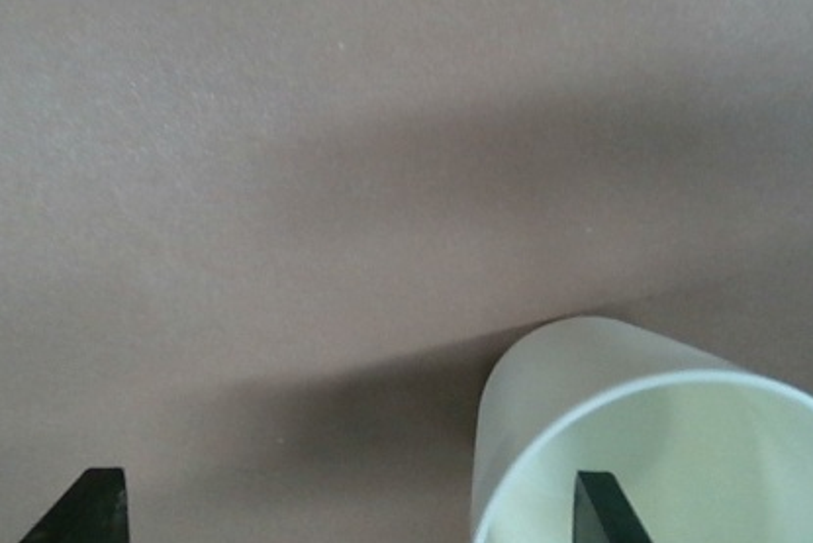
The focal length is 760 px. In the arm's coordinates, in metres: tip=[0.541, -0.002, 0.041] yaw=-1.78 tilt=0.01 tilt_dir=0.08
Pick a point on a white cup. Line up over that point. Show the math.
White cup: at (747, 477)
Where the gripper would land: (361, 435)
Offset right in the picture: about 0.094 m
Offset up in the picture: about -0.001 m
Picture right, in the arm's axes = (cos(yaw), sin(yaw)) = (cos(-1.78), sin(-1.78)) = (-0.208, -0.978)
Picture up, in the arm's axes = (-sin(yaw), cos(yaw)) = (0.978, -0.208)
Move = offset right * picture right + offset up * picture up = 0.094 * (-0.208, -0.978) + (-0.001) * (0.978, -0.208) = (-0.021, -0.092) m
Goal = tip + move = (0.541, -0.002) + (-0.021, -0.092) = (0.520, -0.094) m
Distance to move = sqrt((-0.021)^2 + (-0.092)^2) = 0.094 m
Lined up already (within 0.02 m)? 0.094 >= 0.02, so no
